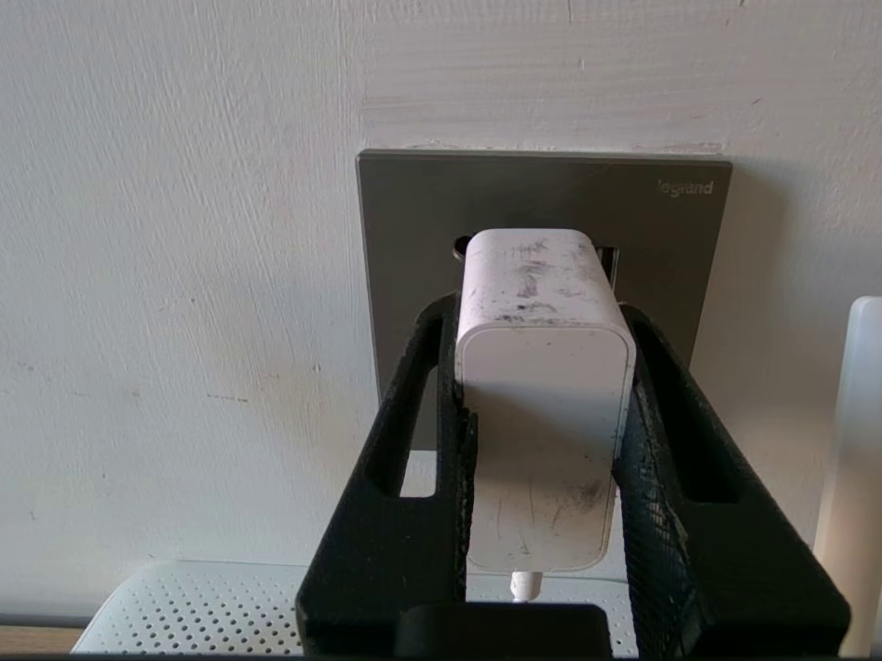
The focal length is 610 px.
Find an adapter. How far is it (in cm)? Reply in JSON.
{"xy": [542, 372], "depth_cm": 10.1}
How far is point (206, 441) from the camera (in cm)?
19.8
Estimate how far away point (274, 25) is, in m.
0.14
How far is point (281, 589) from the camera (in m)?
0.21
